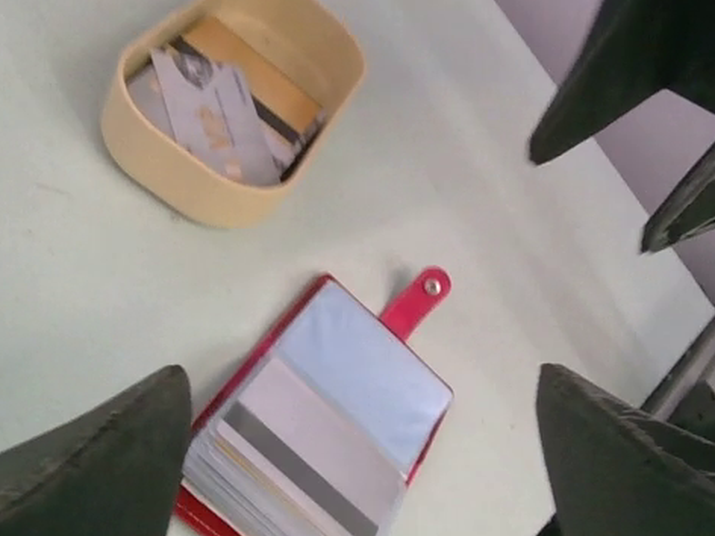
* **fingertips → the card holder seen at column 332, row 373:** 18.1 centimeters
